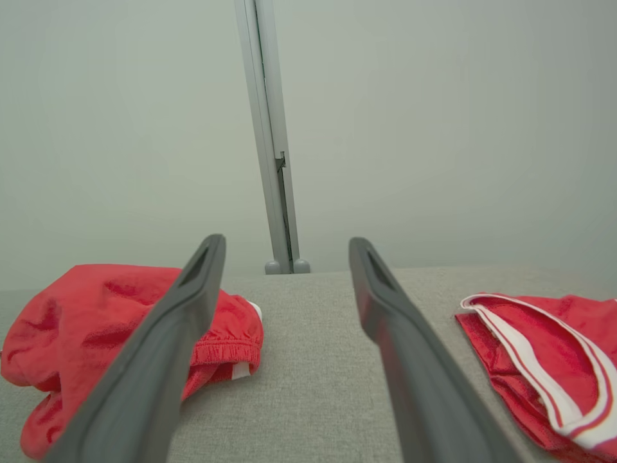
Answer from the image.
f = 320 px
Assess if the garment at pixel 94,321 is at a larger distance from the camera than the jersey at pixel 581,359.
no
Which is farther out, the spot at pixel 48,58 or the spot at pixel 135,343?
the spot at pixel 48,58
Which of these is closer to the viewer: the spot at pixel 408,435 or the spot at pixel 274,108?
the spot at pixel 408,435
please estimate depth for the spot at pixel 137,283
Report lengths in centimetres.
~25.4 cm
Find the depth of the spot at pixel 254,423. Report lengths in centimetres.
~23.2 cm
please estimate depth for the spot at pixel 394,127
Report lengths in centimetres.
~62.3 cm
